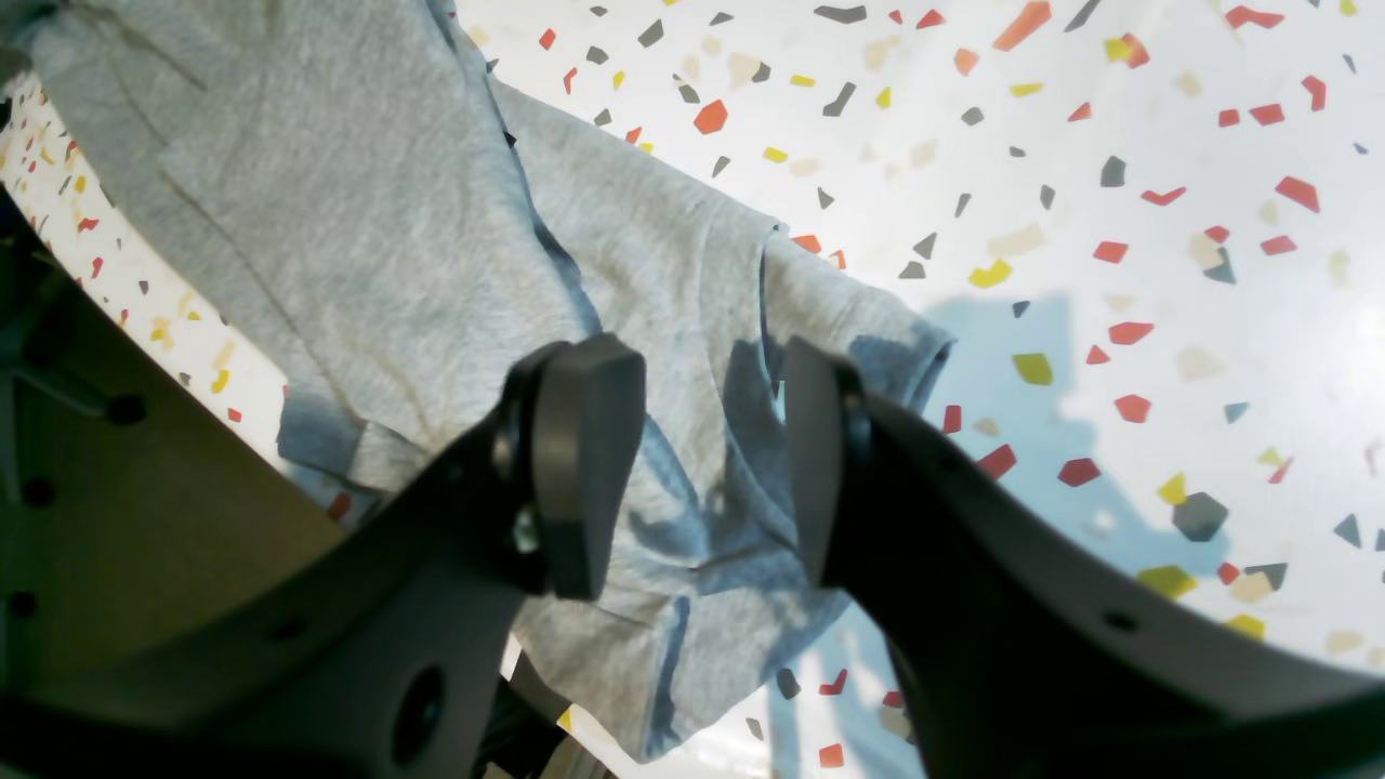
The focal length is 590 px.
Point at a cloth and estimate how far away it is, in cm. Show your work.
Pixel: (411, 247)
Edge pixels: (307, 464), (592, 127)
Size in the image = √((592 - 307)² + (464 - 127)²) = 441 px
Physical size ≈ 17.7 cm
Distance = focal length × physical size / size in the image = 590 × 17.7 / 441 = 23.7 cm
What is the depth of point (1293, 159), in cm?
17.0
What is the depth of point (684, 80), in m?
0.223
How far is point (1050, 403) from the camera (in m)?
0.179
